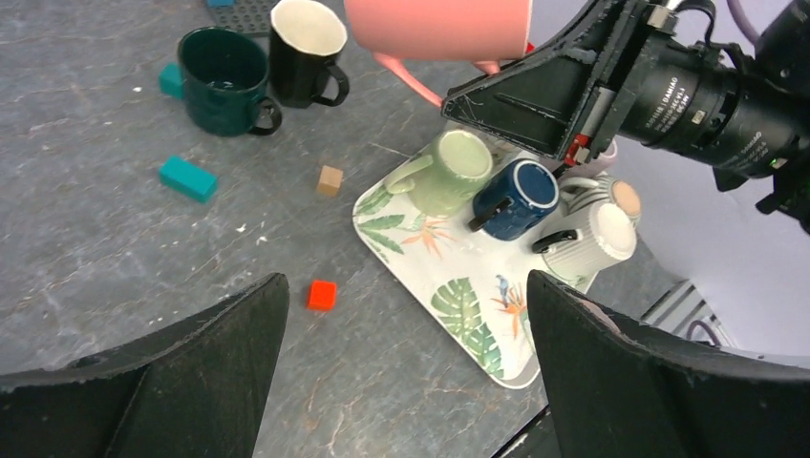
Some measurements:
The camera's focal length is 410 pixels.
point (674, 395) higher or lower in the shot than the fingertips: lower
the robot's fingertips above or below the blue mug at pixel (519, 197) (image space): below
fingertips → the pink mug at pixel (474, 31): 0.16 m
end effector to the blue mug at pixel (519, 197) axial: 0.27 m
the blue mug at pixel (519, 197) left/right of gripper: right
